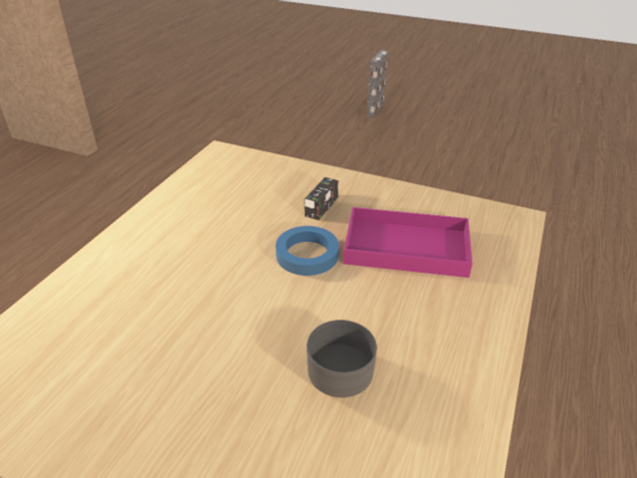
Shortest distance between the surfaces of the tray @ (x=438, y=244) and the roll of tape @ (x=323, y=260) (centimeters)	1
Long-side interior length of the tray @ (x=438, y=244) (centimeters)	21
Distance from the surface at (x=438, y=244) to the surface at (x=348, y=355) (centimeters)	31
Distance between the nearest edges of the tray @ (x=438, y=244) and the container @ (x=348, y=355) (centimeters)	18
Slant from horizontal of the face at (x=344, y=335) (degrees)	89
